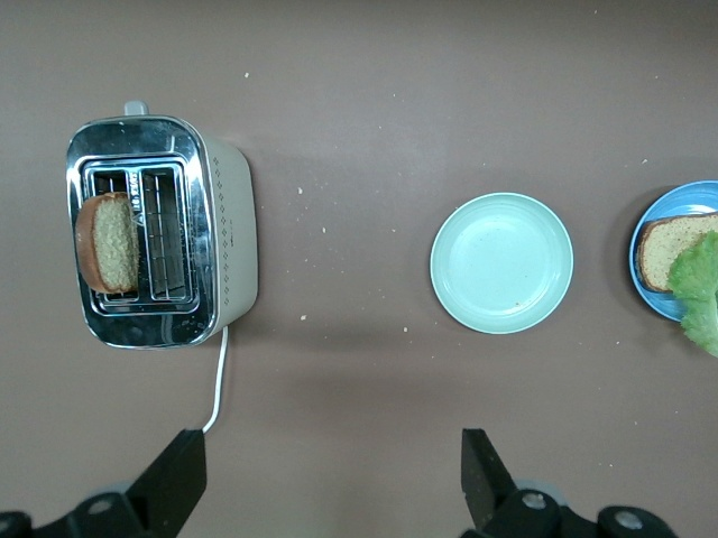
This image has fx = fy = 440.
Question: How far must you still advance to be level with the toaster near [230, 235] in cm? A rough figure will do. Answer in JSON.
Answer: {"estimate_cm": 35}

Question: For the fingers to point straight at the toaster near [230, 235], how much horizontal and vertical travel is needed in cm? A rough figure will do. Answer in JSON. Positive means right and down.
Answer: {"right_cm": -15, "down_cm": -8}

